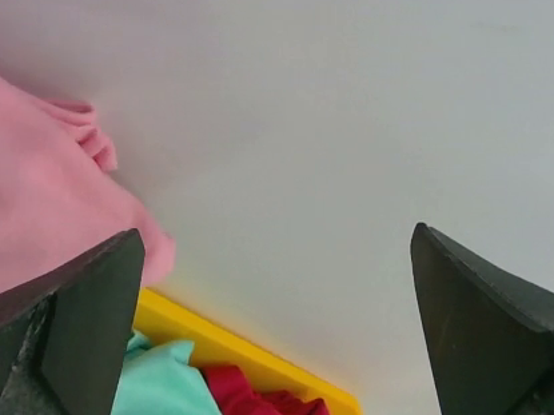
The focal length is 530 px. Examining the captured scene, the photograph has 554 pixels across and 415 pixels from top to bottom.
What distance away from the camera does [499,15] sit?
183 millimetres

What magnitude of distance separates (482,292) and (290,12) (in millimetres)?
125

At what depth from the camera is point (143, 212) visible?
224mm

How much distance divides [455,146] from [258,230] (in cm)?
11.9

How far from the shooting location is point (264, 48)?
7.72 inches

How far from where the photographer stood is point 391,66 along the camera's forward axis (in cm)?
20.3

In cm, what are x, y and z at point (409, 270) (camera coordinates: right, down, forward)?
(8.6, 4.0, 34.1)

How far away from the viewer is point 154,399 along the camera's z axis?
1.122 feet

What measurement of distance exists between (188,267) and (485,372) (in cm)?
25.9

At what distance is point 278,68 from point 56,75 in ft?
0.292

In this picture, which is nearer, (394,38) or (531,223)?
(394,38)

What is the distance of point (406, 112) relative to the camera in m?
0.224

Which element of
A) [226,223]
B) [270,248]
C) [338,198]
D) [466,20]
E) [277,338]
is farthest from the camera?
[277,338]

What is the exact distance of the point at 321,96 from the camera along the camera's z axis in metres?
0.216

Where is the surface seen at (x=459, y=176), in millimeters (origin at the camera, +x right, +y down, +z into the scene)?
(91, -16, 260)

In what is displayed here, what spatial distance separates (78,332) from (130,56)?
0.420 feet

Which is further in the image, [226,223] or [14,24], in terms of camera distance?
[226,223]

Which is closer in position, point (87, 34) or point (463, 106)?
point (87, 34)

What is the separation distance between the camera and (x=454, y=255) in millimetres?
118

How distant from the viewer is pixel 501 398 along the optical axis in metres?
0.091

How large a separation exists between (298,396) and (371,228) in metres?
0.262

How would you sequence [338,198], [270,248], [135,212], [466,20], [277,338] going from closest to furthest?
[466,20] → [135,212] → [338,198] → [270,248] → [277,338]

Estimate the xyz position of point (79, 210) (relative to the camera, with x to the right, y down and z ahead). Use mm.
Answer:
(-75, 1, 199)
